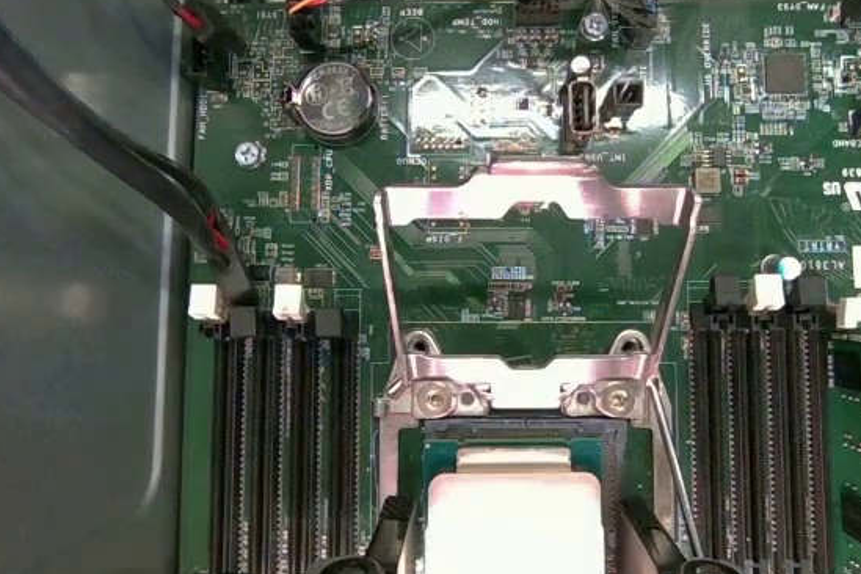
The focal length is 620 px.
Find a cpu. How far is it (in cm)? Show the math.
Pixel: (515, 540)
Edge pixels: (424, 532), (604, 532)
Size in pixels = 604 - 424 = 180 px
Actual size ≈ 4.3 cm
Distance from the camera = focal length × actual size / size in pixels = 620 × 4.3 / 180 = 14.8 cm
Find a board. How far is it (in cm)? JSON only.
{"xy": [733, 179], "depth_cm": 16.7}
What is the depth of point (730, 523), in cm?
15.6
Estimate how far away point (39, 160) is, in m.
0.116
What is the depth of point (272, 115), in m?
0.170
